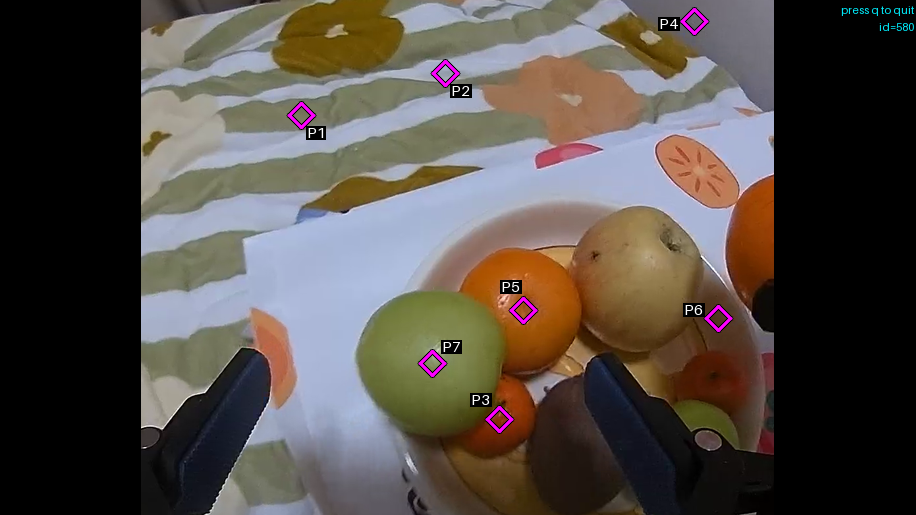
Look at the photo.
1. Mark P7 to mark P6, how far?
17.7 centimeters
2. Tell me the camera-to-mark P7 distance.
12.9 centimeters
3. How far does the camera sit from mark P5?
17.0 centimeters
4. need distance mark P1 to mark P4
109.0 centimeters
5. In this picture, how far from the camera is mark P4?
87.9 centimeters
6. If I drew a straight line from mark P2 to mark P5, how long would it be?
59.0 centimeters
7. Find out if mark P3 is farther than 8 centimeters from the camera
Yep
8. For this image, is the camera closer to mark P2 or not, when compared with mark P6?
Nope
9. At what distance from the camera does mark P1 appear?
57.8 centimeters
